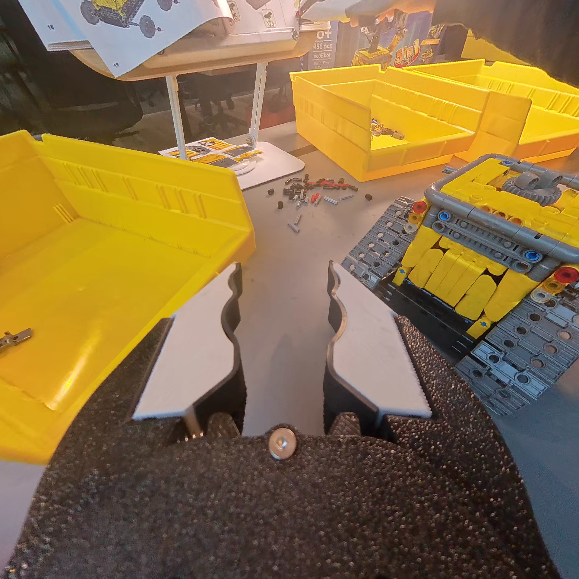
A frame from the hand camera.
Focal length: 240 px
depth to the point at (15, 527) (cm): 13.9
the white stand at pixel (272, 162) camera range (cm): 44.5
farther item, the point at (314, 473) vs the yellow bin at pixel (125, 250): yellow bin at pixel (125, 250)
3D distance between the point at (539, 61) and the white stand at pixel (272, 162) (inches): 13.5
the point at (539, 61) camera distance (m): 0.222
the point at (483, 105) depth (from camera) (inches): 14.6
